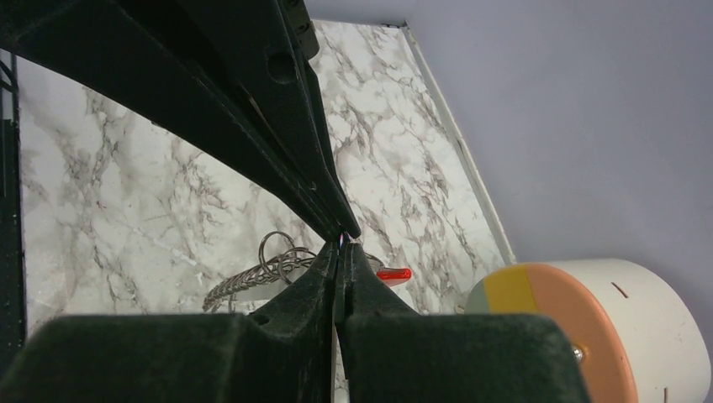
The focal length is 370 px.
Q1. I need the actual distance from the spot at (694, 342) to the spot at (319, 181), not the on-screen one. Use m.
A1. about 0.534 meters

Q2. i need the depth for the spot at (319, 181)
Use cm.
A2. about 13.0 centimeters

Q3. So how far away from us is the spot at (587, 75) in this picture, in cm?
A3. about 54.5 centimeters

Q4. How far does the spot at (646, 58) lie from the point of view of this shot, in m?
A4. about 0.476 meters

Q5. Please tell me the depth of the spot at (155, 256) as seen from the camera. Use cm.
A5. about 46.5 centimeters

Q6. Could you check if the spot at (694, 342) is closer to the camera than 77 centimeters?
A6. yes

